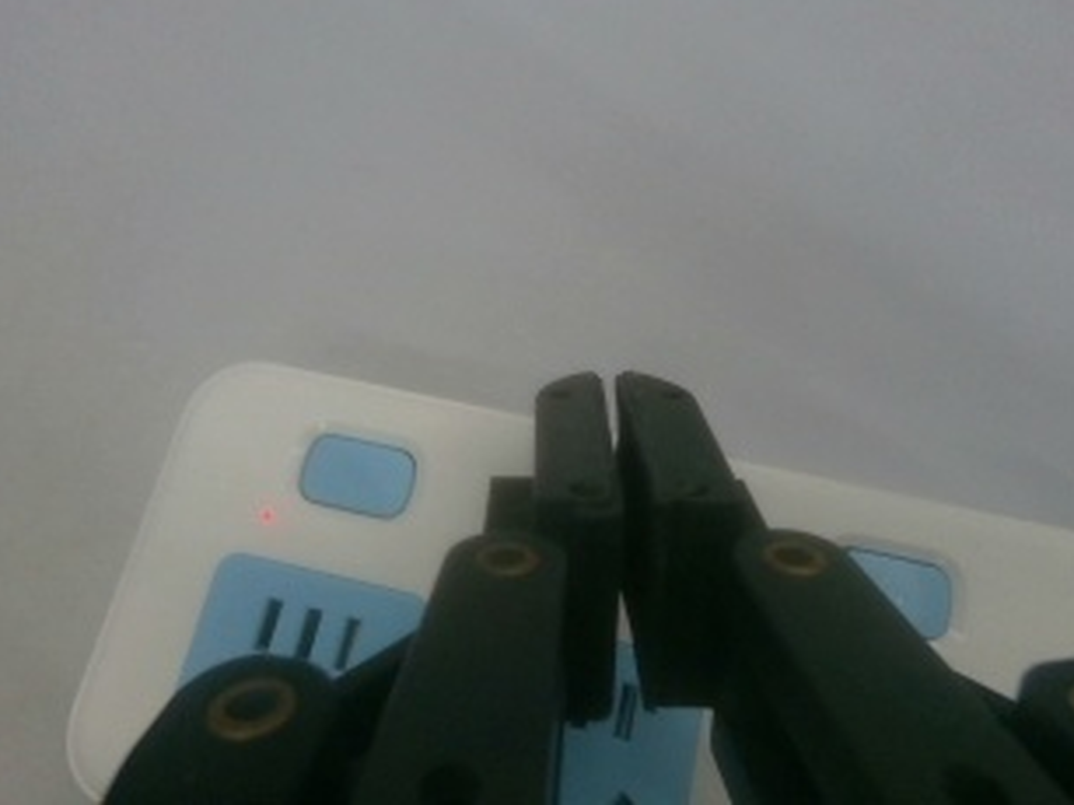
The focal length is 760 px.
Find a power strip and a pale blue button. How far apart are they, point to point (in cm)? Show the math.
Power strip: pixel (236, 428), depth ≈ 12.4 cm
Pale blue button: pixel (358, 477), depth ≈ 12.0 cm
Offset in the image plane ≈ 2.2 cm
Depth offset = 12.4 − 12.0 = 0.4 cm
Distance = √(offset in the image plane² + depth offset²) = √(2.2² + 0.4²) = 2.2 cm
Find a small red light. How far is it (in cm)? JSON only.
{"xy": [267, 516], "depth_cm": 11.9}
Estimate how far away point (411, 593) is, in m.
0.11
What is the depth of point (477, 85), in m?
0.18
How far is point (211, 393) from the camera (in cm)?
12.6
